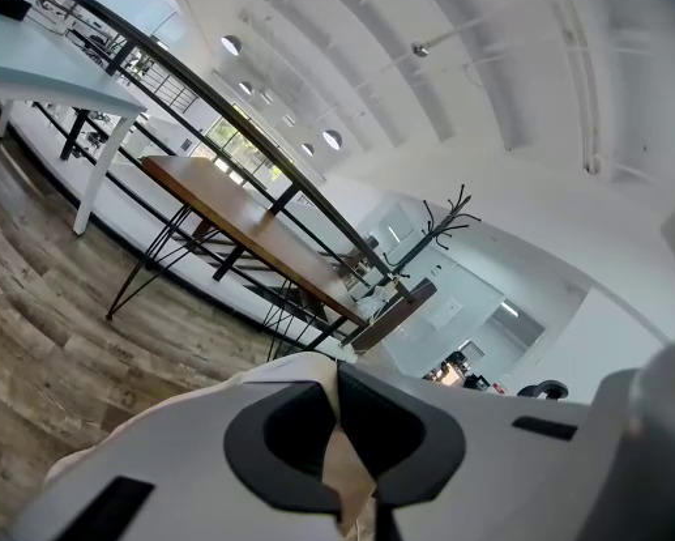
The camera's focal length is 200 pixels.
<question>In this picture, how far from the camera is the spot at (384, 293)? A rough figure will do. Reply in plain English.</question>
<answer>I'd say 51 in.</answer>
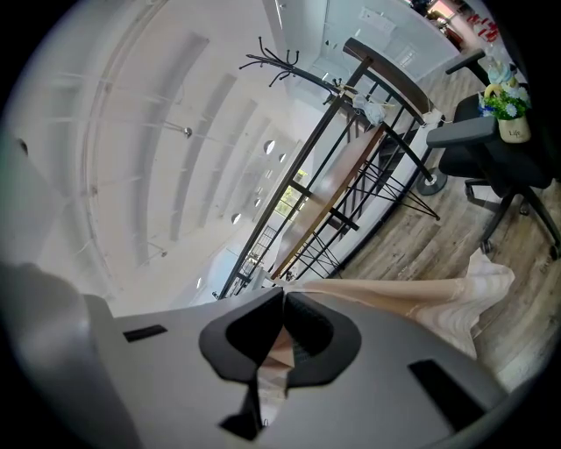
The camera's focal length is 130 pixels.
<question>In this picture, how far from the camera is the spot at (376, 252)? A rough figure will do. Reply in plain English.</question>
<answer>I'd say 42 in.</answer>
